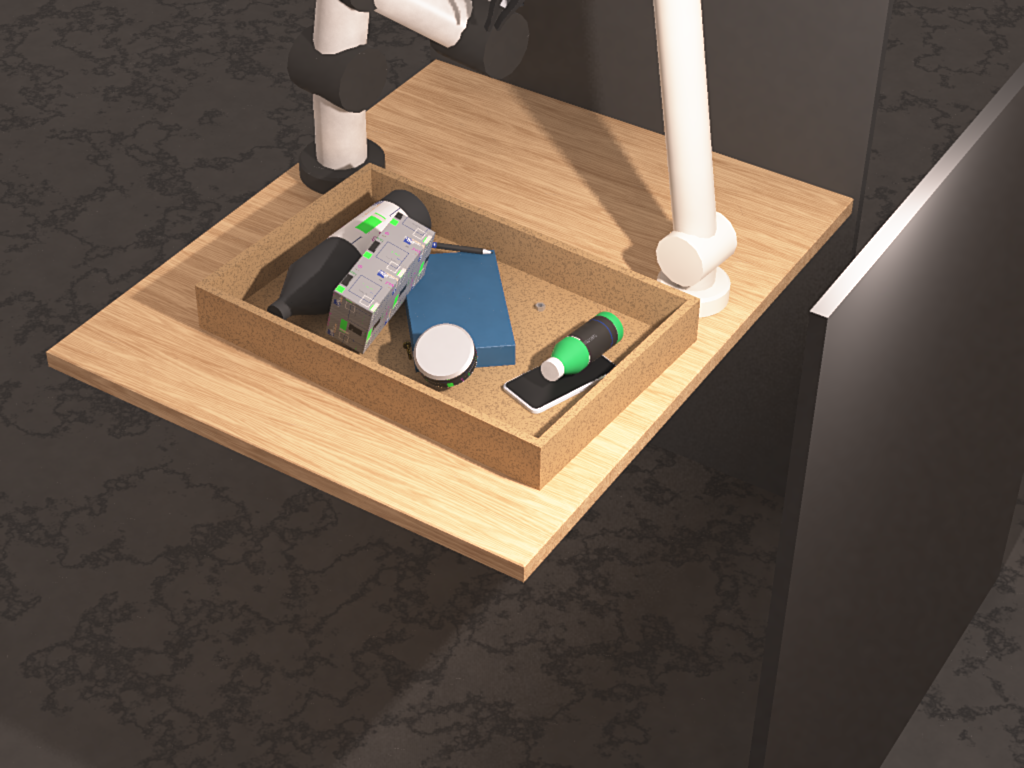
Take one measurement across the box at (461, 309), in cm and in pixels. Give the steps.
True size ≈ 14.5 cm
Edge pixels: (407, 316), (506, 305)
Size in pixels = √((506 - 407)² + (316 - 305)²) = 100 px
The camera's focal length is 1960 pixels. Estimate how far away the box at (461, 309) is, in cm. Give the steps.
Depth = focal length × true size / size in pixels = 1960 × 14.5 / 100 = 284.2 cm
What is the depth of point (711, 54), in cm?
312.2
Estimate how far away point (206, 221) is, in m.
4.228
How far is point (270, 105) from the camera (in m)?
4.603
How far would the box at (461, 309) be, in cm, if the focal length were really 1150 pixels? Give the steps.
Depth = focal length × true size / size in pixels = 1150 × 14.5 / 100 = 166.8 cm
